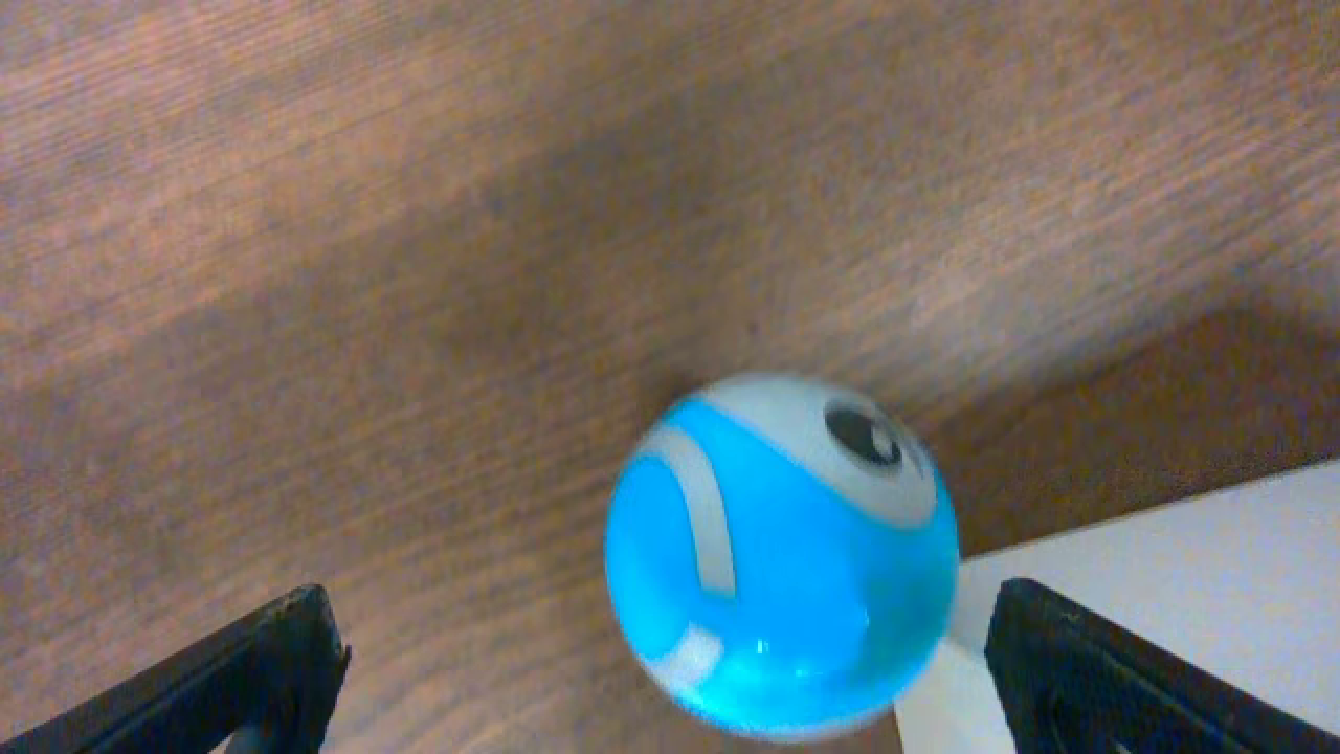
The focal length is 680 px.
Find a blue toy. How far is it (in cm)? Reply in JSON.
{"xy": [784, 535], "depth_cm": 9.4}
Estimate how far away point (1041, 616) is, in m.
0.084
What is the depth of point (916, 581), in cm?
9.4
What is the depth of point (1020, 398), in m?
0.161
